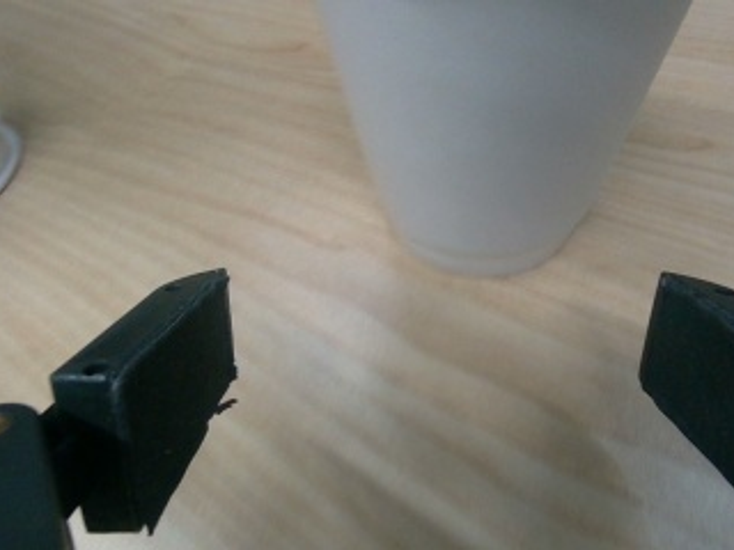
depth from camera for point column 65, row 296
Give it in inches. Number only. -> 6.4
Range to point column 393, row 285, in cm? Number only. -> 14.9
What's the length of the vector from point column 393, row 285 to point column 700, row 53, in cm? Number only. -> 16.7
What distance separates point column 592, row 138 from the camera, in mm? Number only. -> 104
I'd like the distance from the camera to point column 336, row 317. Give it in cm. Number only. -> 14.5
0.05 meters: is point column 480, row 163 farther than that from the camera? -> Yes
